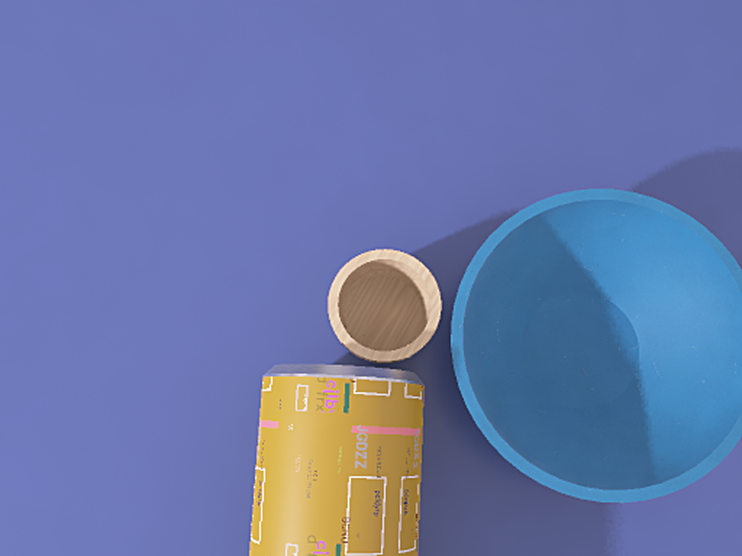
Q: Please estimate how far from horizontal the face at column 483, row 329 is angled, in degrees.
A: 50°
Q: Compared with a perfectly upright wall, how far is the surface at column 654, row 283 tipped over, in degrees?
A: 44°
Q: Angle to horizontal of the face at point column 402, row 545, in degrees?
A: 53°
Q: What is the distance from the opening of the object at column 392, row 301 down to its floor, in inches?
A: 1 in
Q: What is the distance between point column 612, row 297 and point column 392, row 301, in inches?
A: 4 in
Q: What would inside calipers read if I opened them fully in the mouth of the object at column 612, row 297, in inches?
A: 5 in
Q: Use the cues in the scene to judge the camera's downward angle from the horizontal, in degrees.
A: 80°
